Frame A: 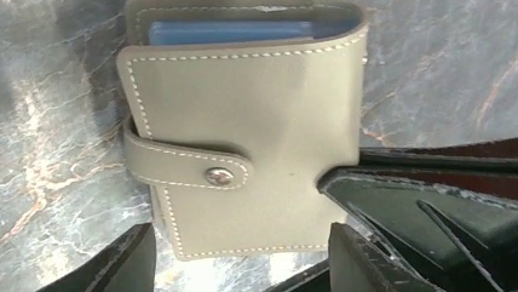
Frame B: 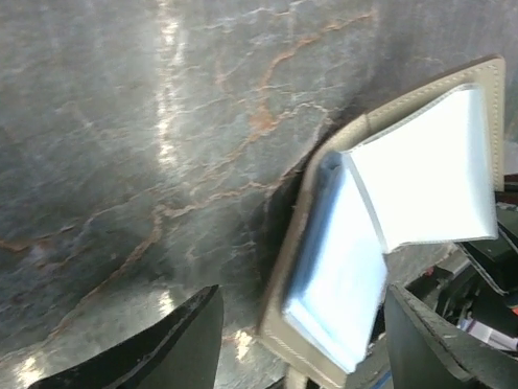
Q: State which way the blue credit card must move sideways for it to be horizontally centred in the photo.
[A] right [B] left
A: B
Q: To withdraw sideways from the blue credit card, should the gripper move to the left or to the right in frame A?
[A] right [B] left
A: A
